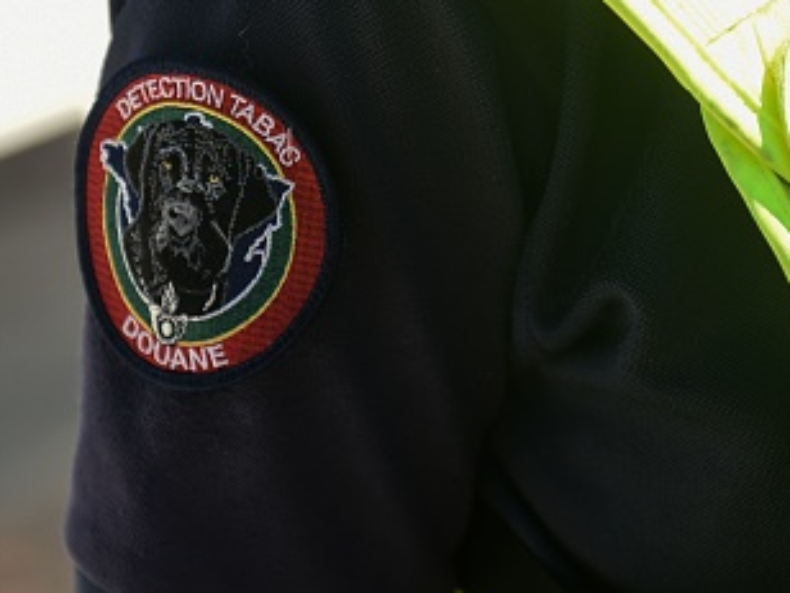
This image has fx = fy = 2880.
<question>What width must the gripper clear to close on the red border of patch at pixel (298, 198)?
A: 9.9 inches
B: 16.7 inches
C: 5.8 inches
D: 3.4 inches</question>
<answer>D</answer>
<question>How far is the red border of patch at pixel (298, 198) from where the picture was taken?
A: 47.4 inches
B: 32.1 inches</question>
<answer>B</answer>
